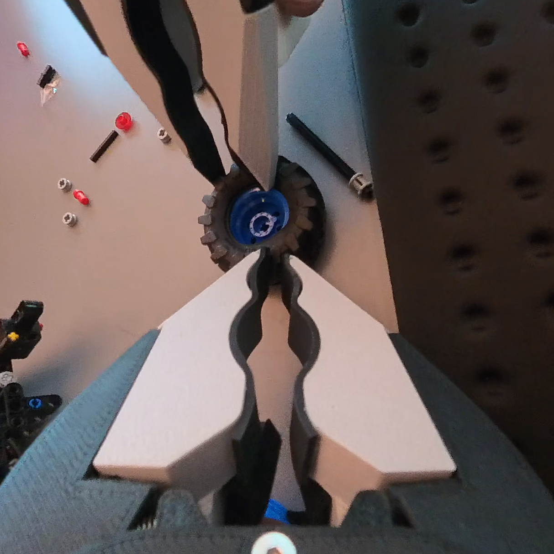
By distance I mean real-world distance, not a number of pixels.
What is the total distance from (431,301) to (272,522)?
0.104m

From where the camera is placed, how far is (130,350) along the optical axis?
0.291 feet

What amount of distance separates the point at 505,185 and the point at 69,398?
0.224 metres

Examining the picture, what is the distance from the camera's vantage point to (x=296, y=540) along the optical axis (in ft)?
0.159

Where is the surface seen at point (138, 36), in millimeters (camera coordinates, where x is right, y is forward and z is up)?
(-48, 135, 83)

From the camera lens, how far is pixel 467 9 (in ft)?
0.497

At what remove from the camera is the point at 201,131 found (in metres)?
0.161

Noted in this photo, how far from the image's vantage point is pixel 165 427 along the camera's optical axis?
69 mm

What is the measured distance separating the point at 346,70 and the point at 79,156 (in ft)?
0.557

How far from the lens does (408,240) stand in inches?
5.43

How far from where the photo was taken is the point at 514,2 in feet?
0.478

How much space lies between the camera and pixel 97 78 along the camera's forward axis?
9.94 inches

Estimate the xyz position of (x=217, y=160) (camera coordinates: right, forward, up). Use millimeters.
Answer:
(-27, 169, 51)

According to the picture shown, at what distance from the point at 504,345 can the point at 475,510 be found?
0.249 feet

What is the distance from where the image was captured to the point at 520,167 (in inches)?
5.10

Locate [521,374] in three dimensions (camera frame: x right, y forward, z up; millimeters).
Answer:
(77, 113, -31)
